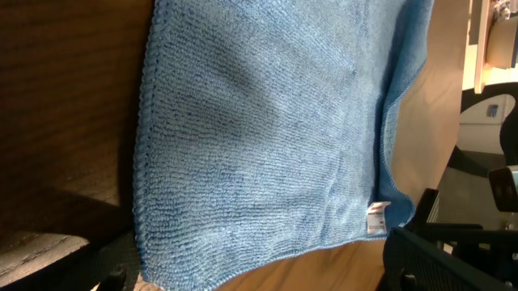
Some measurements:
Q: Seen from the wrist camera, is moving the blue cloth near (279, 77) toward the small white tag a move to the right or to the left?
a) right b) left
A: a)
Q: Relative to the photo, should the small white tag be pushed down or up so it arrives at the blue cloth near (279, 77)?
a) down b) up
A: b)
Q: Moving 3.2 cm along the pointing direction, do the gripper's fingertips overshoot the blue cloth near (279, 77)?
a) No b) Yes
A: a)
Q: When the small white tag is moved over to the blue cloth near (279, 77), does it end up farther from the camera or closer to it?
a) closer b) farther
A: a)
